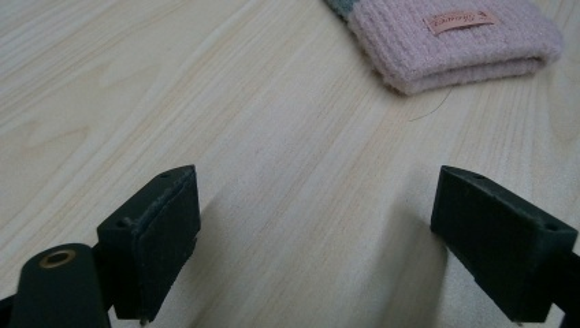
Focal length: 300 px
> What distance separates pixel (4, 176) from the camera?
In this image, the depth of pixel (4, 176) is roughly 11.2 cm.
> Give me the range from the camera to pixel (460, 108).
In camera coordinates, pixel (460, 108) has a depth of 12.8 cm.
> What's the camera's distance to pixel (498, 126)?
Pixel (498, 126) is at a depth of 12.3 cm.
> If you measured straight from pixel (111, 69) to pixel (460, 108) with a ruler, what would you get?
The actual distance between pixel (111, 69) and pixel (460, 108) is close to 15.9 cm.
